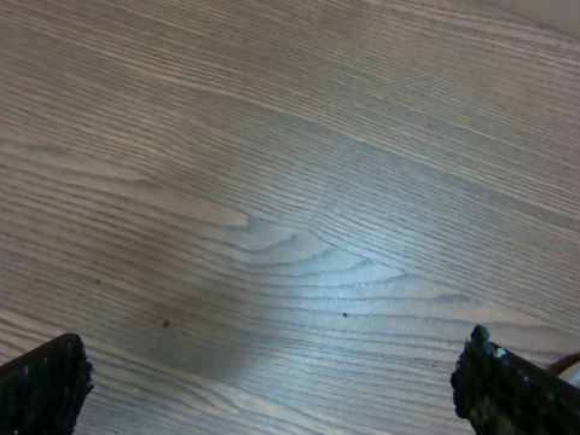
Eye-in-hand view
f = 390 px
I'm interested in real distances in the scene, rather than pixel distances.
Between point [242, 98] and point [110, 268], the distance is 16.7 centimeters.
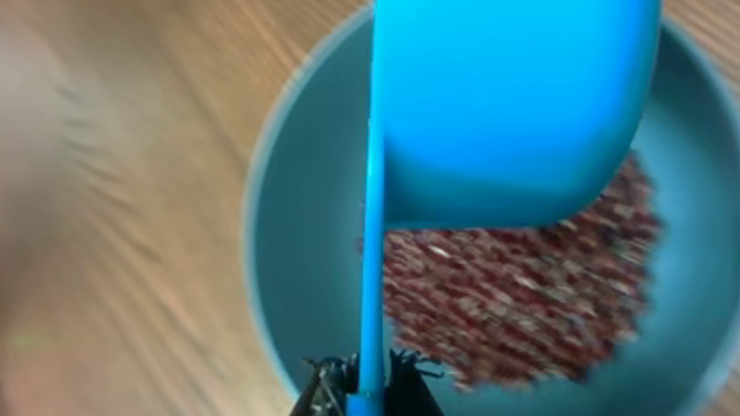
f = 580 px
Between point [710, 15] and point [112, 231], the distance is 39.0 centimeters.
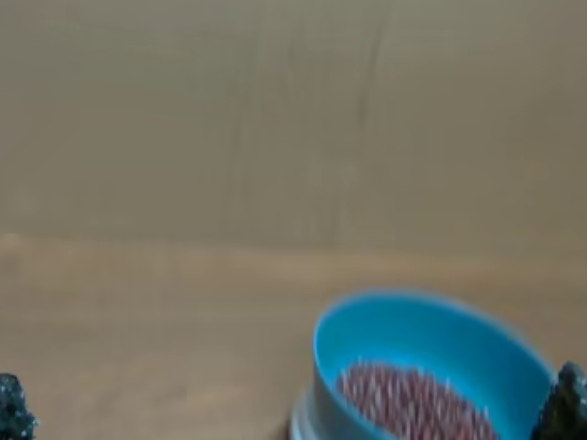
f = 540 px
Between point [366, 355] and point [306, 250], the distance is 27.3 centimeters.
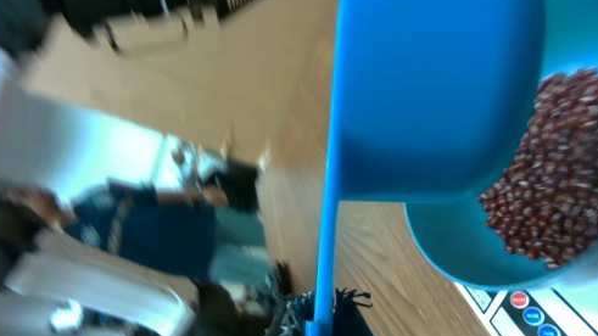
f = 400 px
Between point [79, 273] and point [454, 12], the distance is 51.3 centimeters.
